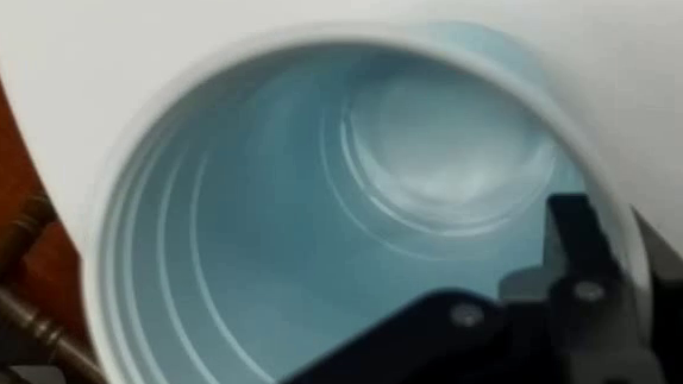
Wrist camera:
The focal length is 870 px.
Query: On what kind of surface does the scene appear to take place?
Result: A plain white surface
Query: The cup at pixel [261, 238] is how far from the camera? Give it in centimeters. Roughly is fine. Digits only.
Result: 22
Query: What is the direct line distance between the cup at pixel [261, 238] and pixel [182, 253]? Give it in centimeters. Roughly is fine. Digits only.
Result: 3
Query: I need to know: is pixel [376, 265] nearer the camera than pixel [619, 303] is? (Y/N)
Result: N
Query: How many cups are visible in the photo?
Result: There is one cup.
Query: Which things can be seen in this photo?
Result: A light blue cup with a pale rim, a black gripper, a white surface, and some dark brown rods against a reddish-brown background are in view.
